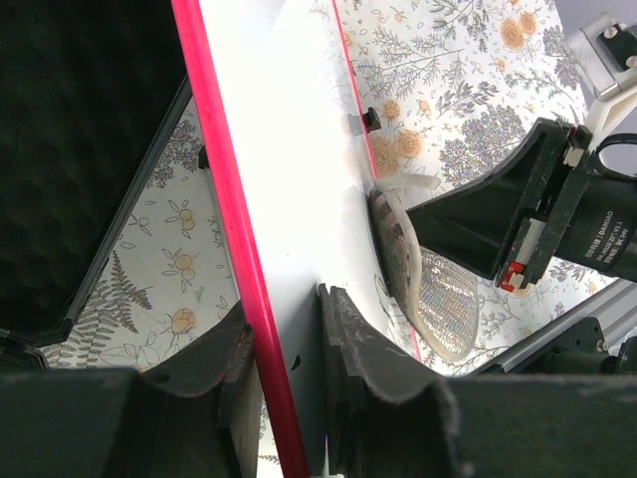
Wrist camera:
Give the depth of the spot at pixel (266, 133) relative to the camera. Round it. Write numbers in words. thirteen centimetres
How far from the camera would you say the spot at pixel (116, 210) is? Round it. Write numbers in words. twenty-two centimetres
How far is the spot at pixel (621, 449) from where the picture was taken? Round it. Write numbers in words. three centimetres
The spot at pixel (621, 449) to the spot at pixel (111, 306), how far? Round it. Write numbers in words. thirty-one centimetres
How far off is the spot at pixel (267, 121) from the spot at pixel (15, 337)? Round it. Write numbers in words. nineteen centimetres
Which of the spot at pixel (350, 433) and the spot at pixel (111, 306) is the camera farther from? the spot at pixel (111, 306)
